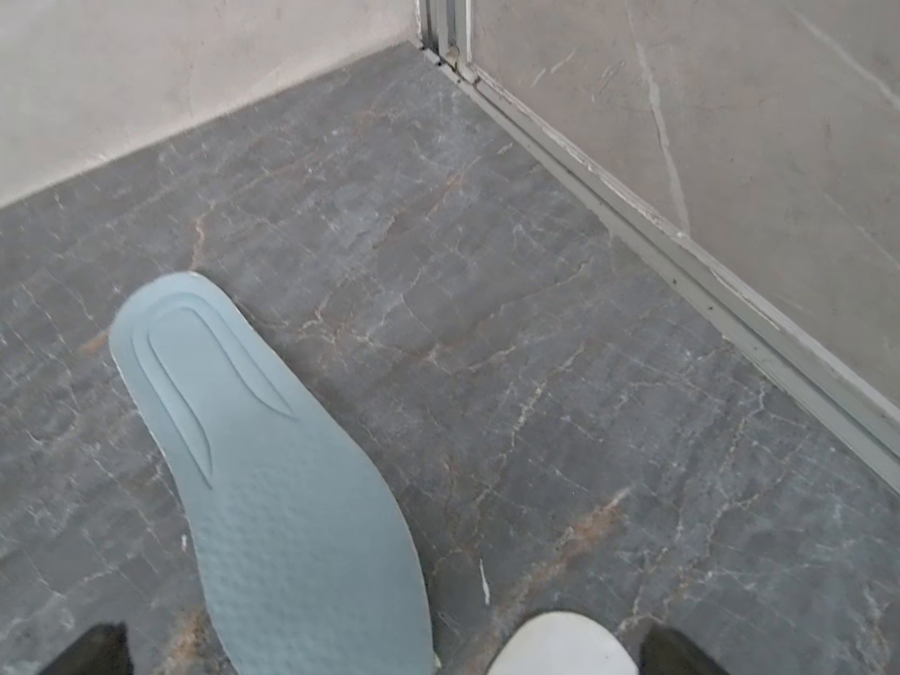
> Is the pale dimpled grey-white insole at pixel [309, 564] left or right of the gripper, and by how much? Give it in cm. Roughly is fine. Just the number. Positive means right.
-4
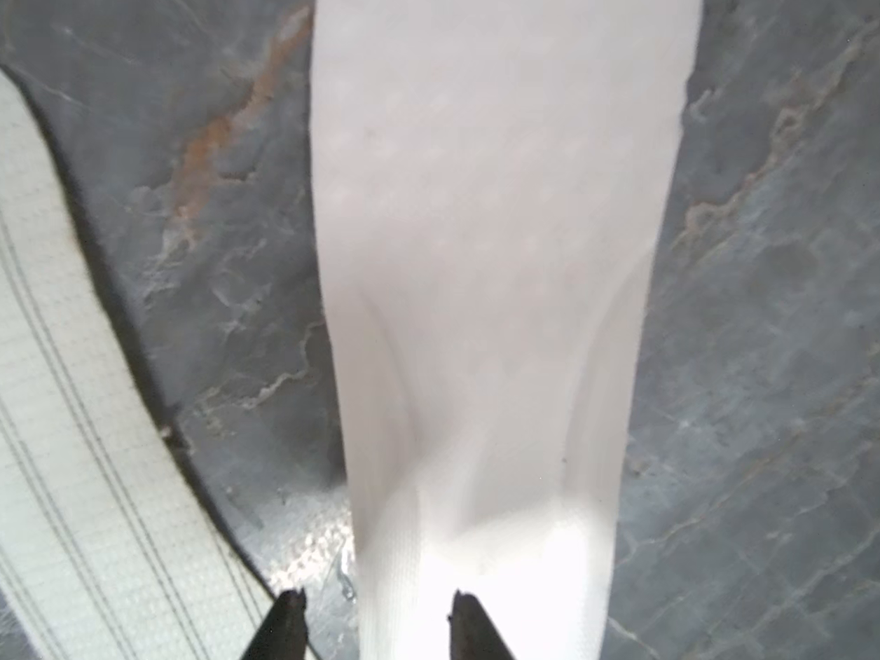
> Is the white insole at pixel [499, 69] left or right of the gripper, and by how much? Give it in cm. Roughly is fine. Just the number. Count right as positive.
+2
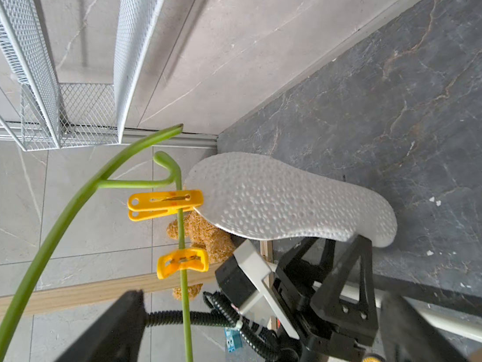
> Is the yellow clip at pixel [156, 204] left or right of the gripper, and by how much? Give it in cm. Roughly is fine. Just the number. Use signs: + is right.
-7
